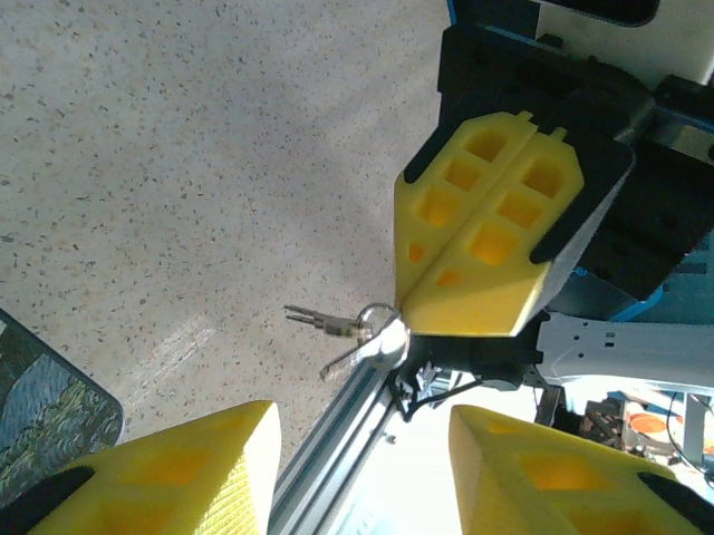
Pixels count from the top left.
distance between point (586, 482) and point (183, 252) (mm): 261
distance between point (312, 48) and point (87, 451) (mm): 333
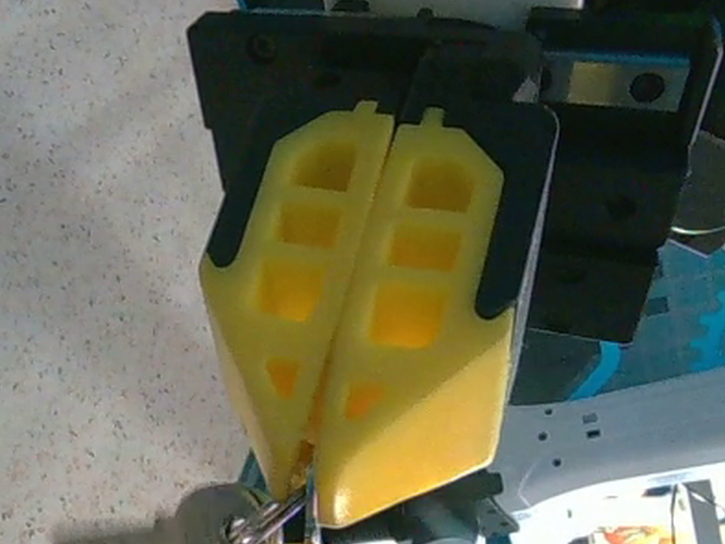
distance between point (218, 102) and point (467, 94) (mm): 56
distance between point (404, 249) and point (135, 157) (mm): 331
